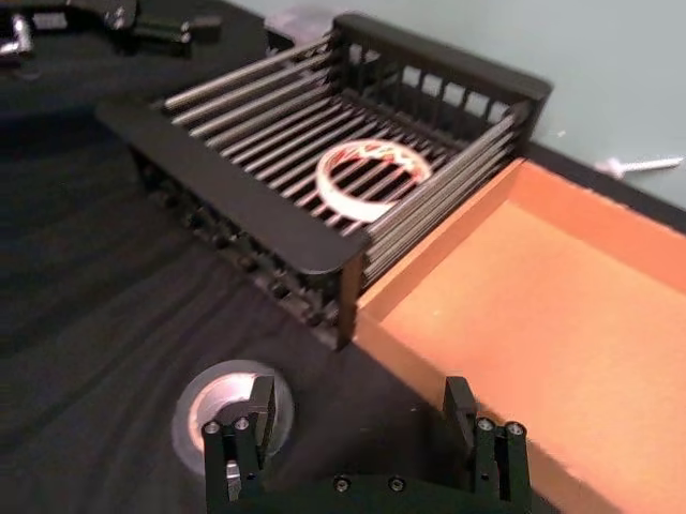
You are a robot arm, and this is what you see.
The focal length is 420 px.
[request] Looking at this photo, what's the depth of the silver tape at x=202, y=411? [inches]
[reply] Its depth is about 8.5 inches.
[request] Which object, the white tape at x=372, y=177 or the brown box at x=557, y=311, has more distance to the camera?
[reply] My answer is the white tape.
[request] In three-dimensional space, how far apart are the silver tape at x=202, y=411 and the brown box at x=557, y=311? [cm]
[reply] roughly 23.5 centimeters
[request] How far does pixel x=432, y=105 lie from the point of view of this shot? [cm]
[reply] Somewhere near 39.8 centimeters.
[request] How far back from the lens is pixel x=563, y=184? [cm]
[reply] I'd estimate 32.6 centimeters.
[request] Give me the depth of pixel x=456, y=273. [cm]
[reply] Somewhere near 30.6 centimeters.
